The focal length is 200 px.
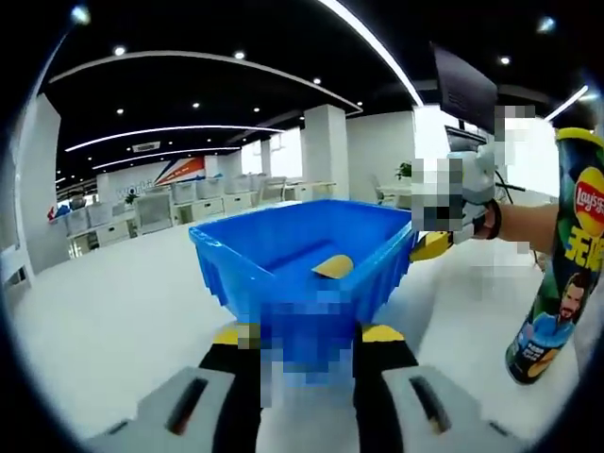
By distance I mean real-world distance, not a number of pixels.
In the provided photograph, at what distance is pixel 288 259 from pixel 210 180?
2206 millimetres

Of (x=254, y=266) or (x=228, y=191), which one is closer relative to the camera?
(x=254, y=266)

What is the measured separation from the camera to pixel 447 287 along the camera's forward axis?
23.5cm

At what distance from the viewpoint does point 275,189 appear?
272.6cm

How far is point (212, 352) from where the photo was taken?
6.9 centimetres

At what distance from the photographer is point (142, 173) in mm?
4889

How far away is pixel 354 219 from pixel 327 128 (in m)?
4.15

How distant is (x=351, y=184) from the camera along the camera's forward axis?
5.06m

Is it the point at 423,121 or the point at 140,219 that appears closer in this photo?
the point at 140,219

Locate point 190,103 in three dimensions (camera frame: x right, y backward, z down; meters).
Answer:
(-2.406, -2.892, -2.575)

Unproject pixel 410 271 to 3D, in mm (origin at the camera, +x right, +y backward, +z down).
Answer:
(170, -299, 69)

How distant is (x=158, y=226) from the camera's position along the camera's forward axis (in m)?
1.63

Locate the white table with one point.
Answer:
(105, 330)

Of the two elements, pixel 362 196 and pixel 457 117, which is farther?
pixel 362 196

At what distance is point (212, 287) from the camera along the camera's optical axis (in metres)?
0.16

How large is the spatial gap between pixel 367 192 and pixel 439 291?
4864 mm

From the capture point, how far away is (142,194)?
4.888 feet

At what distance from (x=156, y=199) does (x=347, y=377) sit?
2173mm
